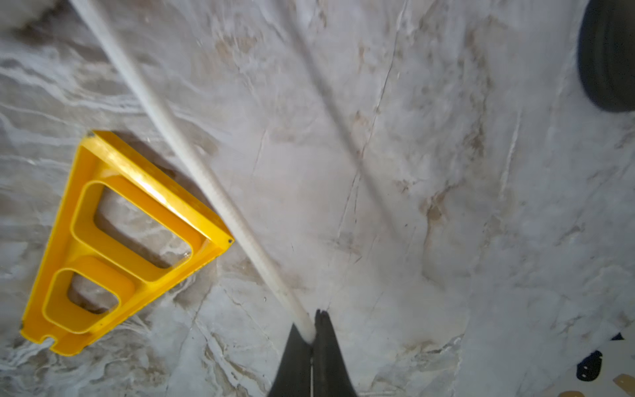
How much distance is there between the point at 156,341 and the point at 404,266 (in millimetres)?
202

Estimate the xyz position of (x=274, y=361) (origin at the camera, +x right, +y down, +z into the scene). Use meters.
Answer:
(-0.032, 0.130, 0.188)

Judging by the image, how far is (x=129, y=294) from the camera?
143 millimetres

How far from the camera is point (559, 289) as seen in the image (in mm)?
227

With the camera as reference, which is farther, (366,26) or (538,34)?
(538,34)

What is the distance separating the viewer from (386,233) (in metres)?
0.179

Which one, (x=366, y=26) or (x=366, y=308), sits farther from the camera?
(x=366, y=308)

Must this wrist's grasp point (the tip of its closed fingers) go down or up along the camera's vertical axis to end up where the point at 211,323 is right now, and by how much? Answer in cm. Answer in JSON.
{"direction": "down", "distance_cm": 4.0}

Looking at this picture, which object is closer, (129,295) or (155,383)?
(129,295)

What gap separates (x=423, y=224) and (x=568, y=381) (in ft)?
0.958

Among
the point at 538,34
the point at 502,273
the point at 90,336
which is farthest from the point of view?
the point at 502,273

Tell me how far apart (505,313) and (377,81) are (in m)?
0.244

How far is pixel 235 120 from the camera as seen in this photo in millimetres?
143

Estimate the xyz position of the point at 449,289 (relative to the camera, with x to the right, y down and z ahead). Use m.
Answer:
(0.125, 0.079, 0.203)

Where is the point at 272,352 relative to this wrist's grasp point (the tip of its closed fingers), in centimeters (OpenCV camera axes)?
(-3.5, 7.1, 9.0)

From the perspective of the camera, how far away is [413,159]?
0.556ft

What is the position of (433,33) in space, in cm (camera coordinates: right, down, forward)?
(8.3, -10.4, 15.2)

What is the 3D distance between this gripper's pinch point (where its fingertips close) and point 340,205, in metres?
0.087

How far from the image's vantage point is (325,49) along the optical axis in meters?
0.143

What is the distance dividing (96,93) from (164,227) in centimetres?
8.2

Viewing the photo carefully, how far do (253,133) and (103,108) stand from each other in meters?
0.086

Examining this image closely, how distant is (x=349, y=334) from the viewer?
0.195m

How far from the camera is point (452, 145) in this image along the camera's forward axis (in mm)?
172

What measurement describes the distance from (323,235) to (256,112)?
0.309 ft

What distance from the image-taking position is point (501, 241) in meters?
0.200

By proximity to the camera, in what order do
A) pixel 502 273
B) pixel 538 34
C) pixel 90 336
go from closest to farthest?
pixel 90 336 < pixel 538 34 < pixel 502 273

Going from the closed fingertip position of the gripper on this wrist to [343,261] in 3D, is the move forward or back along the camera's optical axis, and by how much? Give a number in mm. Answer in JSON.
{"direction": "forward", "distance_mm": 83}
